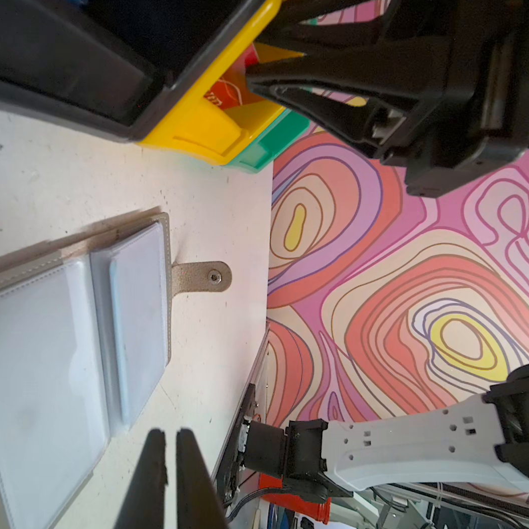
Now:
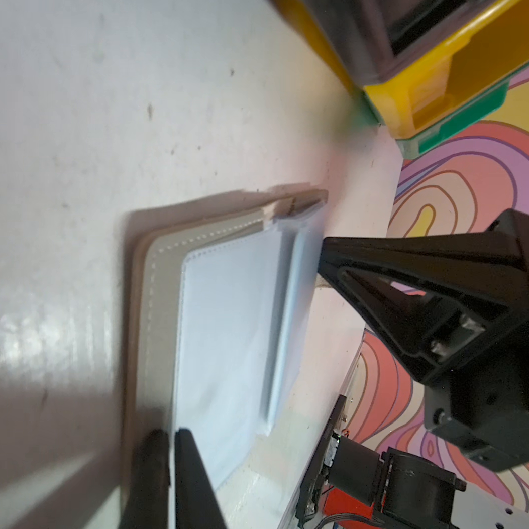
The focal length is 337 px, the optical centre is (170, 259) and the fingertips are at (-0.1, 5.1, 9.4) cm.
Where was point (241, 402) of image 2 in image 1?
[76, 412]
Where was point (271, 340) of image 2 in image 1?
[104, 354]
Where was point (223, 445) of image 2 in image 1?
[65, 455]
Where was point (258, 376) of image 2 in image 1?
[93, 386]
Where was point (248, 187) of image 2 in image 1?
[52, 232]
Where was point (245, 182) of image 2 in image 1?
[46, 228]
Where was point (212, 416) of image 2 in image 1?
[44, 435]
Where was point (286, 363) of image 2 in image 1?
[130, 368]
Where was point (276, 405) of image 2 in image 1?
[129, 407]
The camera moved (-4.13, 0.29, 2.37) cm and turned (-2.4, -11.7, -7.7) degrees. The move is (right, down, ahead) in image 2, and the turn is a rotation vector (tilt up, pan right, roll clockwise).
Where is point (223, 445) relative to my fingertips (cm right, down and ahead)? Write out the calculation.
Same point in image 1: (65, 455)
Lens distortion: small
With the camera's turn undone = (65, 455) rotated by (2.4, 11.7, 7.7) degrees = (116, 418)
Disparity in x = 116 - 223 = -107 px
Pixels from centre = 116 - 170 = -54 px
Depth = (focal length · move right - pixels from centre · move ahead) / disparity = (337 · (-4.13) - (-54) · 2.37) / (-107) = (-1391.81 - (-127.98)) / (-107) = -1263.83 / (-107) = 11.8 cm
Right of the camera ≈ 1.9 cm
Down from the camera ≈ 6.1 cm
Offset = (right, down, depth) - fingertips = (1.9, 6.1, 11.8) - (-0.1, 5.1, 9.4) = (2.0, 1.0, 2.4) cm
If I closed now, would that point be between the fingertips? no
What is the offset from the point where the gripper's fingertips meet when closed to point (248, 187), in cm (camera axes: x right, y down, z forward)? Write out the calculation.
Same point in image 1: (52, 232)
Lens distortion: small
With the camera's turn undone = (52, 232) rotated by (2.4, 11.7, 7.7) degrees = (130, 209)
Disparity in x = 130 - 248 = -118 px
Pixels from centre = 130 - 170 = -40 px
Depth = (focal length · move right - pixels from centre · move ahead) / disparity = (337 · (-4.13) - (-40) · 2.37) / (-118) = (-1391.81 - (-94.8)) / (-118) = -1297.01 / (-118) = 11.0 cm
Right of the camera ≈ 2.5 cm
Down from the camera ≈ -2.2 cm
Offset = (right, down, depth) - fingertips = (2.5, -2.2, 11.0) - (-0.1, 5.1, 9.4) = (2.6, -7.3, 1.6) cm
If I closed now, would that point be between the fingertips? no
